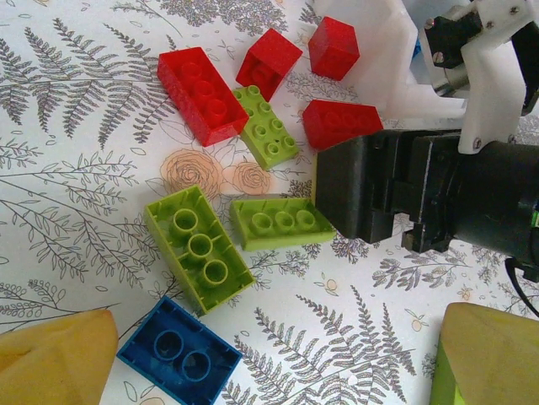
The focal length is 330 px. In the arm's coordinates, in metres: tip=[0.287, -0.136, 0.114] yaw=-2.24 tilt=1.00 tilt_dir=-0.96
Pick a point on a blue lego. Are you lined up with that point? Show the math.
Blue lego: at (173, 349)
Going straight down, the gripper lands at: (212, 345)
Offset right in the image ≈ -0.017 m
Offset up in the image ≈ -0.002 m
Image right, in the arm's axes = (cos(yaw), sin(yaw)) = (cos(-2.24), sin(-2.24)) = (-0.620, -0.784)
Image up, in the arm's axes = (-sin(yaw), cos(yaw)) = (0.784, -0.620)
Move = offset right * image right + offset up * image up = -0.017 * (-0.620, -0.784) + (-0.002) * (0.784, -0.620) = (0.009, 0.015) m
Goal = tip + move = (0.287, -0.136) + (0.009, 0.015) = (0.296, -0.121) m
Length of the move = sqrt(0.009^2 + 0.015^2) = 0.017 m
Lined up (within 0.02 m)? 0.017 < 0.02, so yes
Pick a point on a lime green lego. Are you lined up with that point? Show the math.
Lime green lego: at (210, 270)
Going straight down, the gripper lands at: (212, 345)
Offset right in the image ≈ -0.002 m
Offset up in the image ≈ 0.038 m
Image right, in the arm's axes = (cos(yaw), sin(yaw)) = (cos(-2.24), sin(-2.24)) = (-0.620, -0.784)
Image up, in the arm's axes = (-sin(yaw), cos(yaw)) = (0.784, -0.620)
Move = offset right * image right + offset up * image up = -0.002 * (-0.620, -0.784) + 0.038 * (0.784, -0.620) = (0.031, -0.022) m
Goal = tip + move = (0.287, -0.136) + (0.031, -0.022) = (0.318, -0.158) m
Length of the move = sqrt(0.031^2 + (-0.022)^2) = 0.038 m
Lined up (within 0.02 m)? 0.038 >= 0.02, so no
